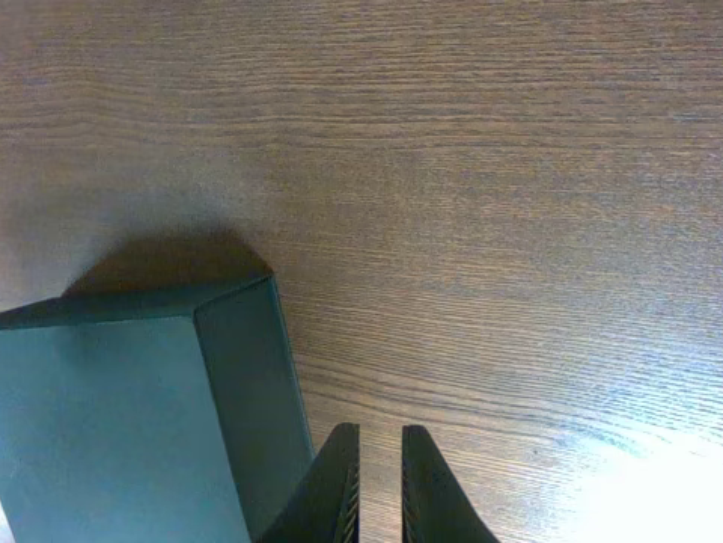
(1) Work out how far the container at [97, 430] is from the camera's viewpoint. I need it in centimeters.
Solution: approximately 29.4 cm
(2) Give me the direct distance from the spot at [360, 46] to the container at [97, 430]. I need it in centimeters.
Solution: approximately 27.0 cm
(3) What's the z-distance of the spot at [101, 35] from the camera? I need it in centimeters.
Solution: approximately 32.6 cm
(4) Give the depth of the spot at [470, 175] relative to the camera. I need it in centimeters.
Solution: approximately 26.6 cm
